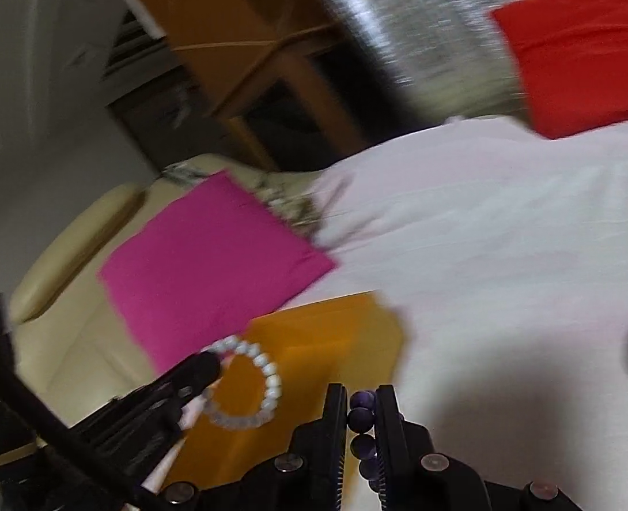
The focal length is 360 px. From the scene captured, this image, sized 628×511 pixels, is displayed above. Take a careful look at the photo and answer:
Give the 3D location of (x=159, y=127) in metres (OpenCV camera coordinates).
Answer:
(-2.139, -1.800, 4.350)

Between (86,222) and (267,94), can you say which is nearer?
(86,222)

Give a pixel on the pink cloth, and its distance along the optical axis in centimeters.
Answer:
[551,240], 30.4 centimeters

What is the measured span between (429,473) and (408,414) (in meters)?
0.22

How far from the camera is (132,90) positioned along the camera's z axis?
4.11 metres

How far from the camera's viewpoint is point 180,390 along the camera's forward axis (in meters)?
0.19

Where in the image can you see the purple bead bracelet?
(362, 416)

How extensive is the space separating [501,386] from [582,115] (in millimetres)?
591

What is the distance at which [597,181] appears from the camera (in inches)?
12.66

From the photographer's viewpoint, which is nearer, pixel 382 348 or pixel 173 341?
pixel 382 348

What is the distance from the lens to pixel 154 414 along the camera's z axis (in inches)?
5.22

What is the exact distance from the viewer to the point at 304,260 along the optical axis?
625 mm

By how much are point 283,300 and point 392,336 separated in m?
0.32

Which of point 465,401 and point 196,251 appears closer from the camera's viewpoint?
point 465,401

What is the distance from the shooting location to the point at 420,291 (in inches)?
15.14

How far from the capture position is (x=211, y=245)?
2.126 ft

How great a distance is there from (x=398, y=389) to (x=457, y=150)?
1.430 ft

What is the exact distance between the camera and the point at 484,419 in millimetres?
211

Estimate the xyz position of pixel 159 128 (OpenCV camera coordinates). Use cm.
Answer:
(-214.6, -178.4, 435.0)
